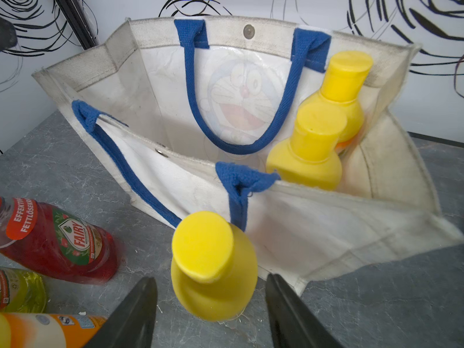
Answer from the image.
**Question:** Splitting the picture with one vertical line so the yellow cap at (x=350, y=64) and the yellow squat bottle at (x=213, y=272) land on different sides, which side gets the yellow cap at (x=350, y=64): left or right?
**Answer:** Right.

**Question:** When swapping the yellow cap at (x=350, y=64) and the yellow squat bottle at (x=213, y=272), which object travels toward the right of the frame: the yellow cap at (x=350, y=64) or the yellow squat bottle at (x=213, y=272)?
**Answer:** The yellow squat bottle.

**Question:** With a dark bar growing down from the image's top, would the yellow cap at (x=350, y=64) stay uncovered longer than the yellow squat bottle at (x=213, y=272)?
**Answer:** No.

